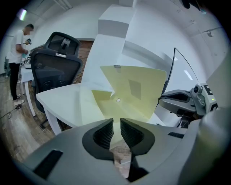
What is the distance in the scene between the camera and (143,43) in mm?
572

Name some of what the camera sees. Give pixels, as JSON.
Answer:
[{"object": "office chair", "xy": [54, 68]}]

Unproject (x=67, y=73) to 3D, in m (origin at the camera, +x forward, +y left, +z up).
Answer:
(0.452, 0.513, 0.197)

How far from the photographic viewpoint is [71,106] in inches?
7.44

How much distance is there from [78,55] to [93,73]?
592 mm

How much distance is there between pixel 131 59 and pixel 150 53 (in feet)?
1.046

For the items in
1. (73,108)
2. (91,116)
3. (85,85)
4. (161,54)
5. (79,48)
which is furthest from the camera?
(79,48)

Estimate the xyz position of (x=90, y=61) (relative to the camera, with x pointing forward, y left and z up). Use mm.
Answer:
(640, 339, 415)

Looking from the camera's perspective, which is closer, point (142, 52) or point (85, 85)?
point (85, 85)

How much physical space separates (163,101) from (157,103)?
0.121 feet

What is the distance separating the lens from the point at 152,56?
695mm

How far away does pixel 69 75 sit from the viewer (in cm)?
48.4

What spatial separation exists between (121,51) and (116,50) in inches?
3.13

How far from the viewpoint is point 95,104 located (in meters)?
0.184

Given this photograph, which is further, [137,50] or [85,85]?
[137,50]

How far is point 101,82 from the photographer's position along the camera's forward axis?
0.704 meters

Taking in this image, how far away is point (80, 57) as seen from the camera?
79.1 cm

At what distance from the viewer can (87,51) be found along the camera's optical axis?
760 millimetres
